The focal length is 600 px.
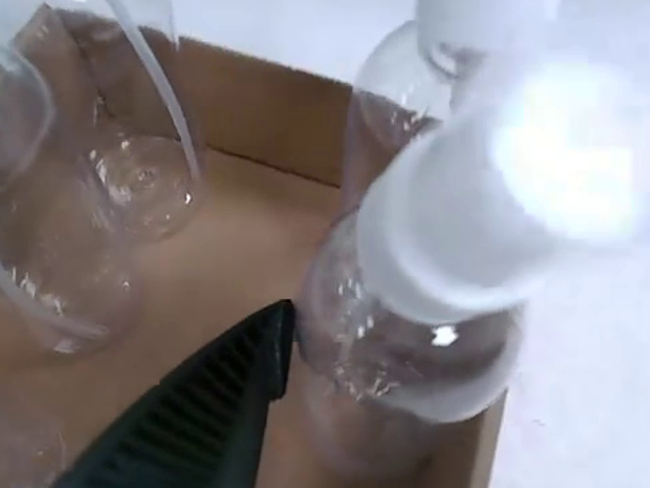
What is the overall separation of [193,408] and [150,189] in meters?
0.131

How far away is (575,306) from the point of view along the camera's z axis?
0.735 ft

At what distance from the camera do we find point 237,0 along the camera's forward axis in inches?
11.69

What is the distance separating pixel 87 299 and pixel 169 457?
0.123 meters

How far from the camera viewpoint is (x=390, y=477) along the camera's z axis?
0.614 feet

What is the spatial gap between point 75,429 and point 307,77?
132 mm

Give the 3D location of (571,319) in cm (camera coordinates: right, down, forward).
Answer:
(9.1, 2.8, 22.1)

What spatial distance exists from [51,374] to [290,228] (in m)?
0.095

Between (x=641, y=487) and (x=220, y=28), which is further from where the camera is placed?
(x=220, y=28)

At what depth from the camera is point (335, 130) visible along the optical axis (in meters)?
0.203

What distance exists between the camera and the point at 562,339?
21.7 centimetres

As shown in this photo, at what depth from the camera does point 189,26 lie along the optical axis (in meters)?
0.284

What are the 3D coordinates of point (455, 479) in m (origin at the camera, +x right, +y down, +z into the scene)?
(0.031, 0.056, 0.143)

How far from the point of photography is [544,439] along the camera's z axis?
19.8cm

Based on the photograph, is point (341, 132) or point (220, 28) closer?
point (341, 132)

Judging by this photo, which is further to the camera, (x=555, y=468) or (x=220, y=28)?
(x=220, y=28)

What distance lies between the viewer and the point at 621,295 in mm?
228

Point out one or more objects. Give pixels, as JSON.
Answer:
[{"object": "clear bottle", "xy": [413, 365]}]
